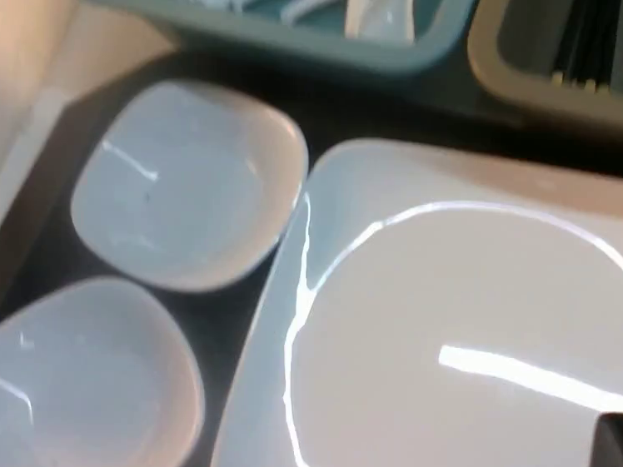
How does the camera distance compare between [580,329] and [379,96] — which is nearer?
[580,329]

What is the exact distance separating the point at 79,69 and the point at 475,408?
0.34 meters

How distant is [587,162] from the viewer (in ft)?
1.38

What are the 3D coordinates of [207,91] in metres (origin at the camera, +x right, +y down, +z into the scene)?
(-0.064, -0.087, 0.480)

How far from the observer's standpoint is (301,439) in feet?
1.30

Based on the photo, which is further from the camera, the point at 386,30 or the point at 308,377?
the point at 386,30

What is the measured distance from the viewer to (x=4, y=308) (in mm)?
456

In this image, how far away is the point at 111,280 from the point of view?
445mm

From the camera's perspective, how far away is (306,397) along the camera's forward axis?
15.97 inches

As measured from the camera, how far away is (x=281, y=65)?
18.25 inches

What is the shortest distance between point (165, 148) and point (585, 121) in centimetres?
25.2

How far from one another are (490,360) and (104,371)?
0.22 m

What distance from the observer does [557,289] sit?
400 millimetres

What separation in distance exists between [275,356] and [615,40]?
0.927ft

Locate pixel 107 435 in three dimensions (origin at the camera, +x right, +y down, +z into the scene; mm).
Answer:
(-112, 112, 423)

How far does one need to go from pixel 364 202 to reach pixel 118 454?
0.640ft

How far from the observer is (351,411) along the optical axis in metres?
0.40

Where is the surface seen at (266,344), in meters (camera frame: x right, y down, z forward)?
(-0.025, 0.062, 0.420)

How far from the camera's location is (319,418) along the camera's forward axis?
400mm

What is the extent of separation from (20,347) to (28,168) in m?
0.12
